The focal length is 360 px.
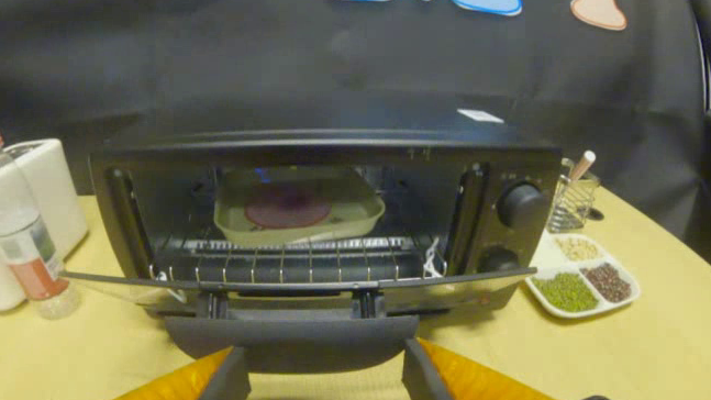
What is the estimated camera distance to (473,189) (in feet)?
0.854

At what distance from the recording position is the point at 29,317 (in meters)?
0.255

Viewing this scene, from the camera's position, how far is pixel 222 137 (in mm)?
225

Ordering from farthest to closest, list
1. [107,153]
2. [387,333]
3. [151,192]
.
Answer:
[151,192]
[107,153]
[387,333]

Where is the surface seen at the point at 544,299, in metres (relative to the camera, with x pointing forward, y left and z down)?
(0.324, -0.205, 0.119)

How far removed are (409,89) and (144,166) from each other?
479 millimetres

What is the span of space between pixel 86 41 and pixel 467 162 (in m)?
0.635

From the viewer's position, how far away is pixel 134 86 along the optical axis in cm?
48.3

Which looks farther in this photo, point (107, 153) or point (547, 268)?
point (547, 268)

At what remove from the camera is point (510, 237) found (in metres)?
0.283

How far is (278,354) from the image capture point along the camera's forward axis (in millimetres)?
141

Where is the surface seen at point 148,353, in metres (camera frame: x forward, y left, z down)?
(0.257, 0.187, 0.165)

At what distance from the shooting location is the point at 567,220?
0.475 metres

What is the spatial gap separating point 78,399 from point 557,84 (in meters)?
0.911

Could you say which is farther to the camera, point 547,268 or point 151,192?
point 547,268

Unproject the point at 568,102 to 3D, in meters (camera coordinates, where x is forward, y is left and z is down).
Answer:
(0.626, -0.462, -0.229)

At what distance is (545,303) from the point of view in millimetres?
318

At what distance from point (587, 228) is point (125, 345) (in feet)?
2.122

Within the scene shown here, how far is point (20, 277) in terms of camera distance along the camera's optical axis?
0.229 metres

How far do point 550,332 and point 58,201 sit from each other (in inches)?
24.55

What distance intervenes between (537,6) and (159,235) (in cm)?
77.3

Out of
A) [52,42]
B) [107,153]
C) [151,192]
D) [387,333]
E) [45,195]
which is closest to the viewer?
[387,333]
